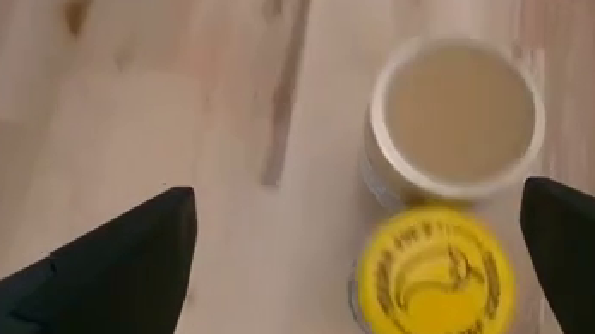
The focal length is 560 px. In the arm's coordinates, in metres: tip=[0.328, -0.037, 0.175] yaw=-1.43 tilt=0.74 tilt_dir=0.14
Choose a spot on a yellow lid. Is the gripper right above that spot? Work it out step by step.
Yellow lid: pixel (434, 273)
Going straight down, the gripper lands at: (328, 292)
Error right in the image ≈ 0.029 m
Error up in the image ≈ -0.004 m
Image right, in the arm's axes = (cos(yaw), sin(yaw)) = (cos(-1.43), sin(-1.43)) = (0.140, -0.990)
Image up, in the arm's axes = (-sin(yaw), cos(yaw)) = (0.990, 0.140)
Move = error right × image right + error up × image up = 0.029 × (0.140, -0.990) + (-0.004) × (0.990, 0.140) = (0.000, -0.029) m
New position = tip + move = (0.328, -0.037) + (0.000, -0.029) = (0.328, -0.066) m
Distance to move = √(0.000² + (-0.029)²) = 0.029 m
Lined up (within 0.02 m)? 0.029 ≥ 0.02, so no
